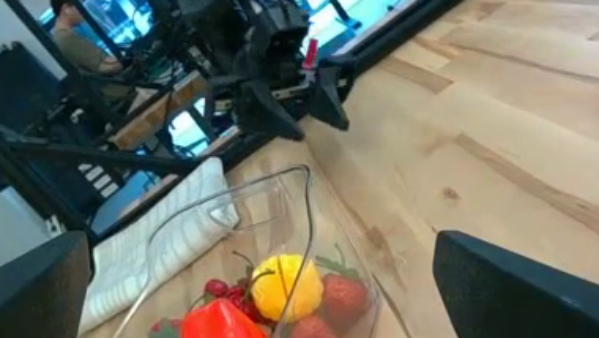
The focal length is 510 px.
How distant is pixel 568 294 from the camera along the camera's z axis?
8.3 cm

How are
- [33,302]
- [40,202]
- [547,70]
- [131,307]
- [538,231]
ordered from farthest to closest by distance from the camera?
1. [40,202]
2. [131,307]
3. [547,70]
4. [538,231]
5. [33,302]

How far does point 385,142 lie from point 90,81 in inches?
70.05

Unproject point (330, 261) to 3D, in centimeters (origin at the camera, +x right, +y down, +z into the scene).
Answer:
(2.1, 6.9, 39.1)

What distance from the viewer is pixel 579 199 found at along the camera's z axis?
344 millimetres

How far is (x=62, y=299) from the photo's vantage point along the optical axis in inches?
3.36

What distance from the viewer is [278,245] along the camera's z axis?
50.7cm

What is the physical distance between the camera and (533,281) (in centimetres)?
8.7

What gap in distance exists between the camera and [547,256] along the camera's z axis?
32.1 cm

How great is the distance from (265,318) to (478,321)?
0.278 metres

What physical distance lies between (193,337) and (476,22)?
52.9cm

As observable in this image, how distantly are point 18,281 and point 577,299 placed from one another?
84 mm

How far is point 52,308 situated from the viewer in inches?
3.22

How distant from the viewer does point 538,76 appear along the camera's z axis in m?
0.482

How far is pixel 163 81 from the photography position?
1973 millimetres

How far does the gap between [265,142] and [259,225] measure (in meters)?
0.235

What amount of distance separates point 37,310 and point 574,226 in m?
0.324

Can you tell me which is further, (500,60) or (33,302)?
(500,60)

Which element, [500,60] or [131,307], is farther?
[131,307]

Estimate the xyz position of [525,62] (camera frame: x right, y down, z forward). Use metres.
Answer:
(0.209, -0.100, 0.512)

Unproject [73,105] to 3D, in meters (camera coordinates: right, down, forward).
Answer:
(-0.914, -0.259, 1.967)

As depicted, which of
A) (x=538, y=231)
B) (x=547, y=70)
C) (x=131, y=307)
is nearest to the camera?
(x=538, y=231)

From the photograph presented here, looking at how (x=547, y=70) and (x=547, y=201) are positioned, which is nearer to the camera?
(x=547, y=201)
